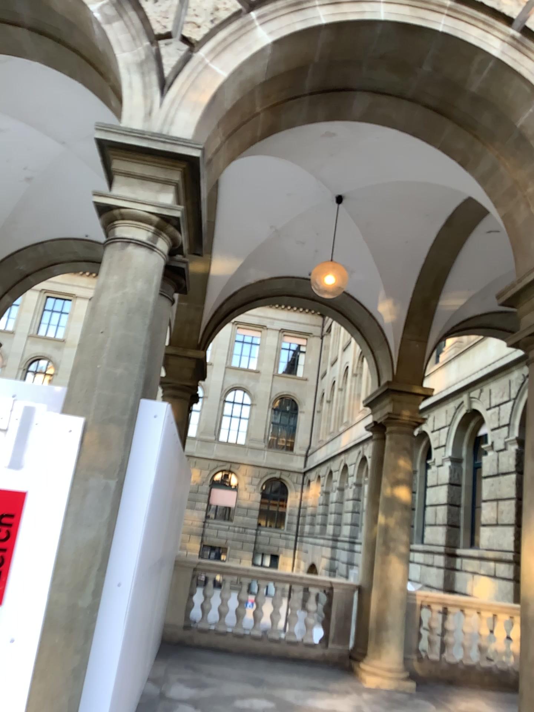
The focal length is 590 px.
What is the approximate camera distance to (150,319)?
11.2ft

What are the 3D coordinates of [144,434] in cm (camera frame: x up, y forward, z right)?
(-50, 342, -71)

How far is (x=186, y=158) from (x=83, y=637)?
2642 mm

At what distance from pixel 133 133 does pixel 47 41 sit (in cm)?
179

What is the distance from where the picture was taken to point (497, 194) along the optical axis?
4.71 metres

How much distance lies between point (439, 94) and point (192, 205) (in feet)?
7.13

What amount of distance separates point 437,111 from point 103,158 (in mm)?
2618

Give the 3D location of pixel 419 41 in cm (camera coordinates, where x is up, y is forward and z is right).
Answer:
(210, 402, 105)

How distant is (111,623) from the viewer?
9.84ft

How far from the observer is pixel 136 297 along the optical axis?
3287 mm

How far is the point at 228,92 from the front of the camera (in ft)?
12.6

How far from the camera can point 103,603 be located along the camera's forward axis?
295cm

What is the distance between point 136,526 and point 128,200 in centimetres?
183

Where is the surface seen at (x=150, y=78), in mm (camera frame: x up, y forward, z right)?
(1655, 3596, -708)

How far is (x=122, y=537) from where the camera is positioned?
316 centimetres

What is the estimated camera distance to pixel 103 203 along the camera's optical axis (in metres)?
3.38

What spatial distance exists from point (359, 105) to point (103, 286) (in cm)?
273

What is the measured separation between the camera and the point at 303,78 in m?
4.33
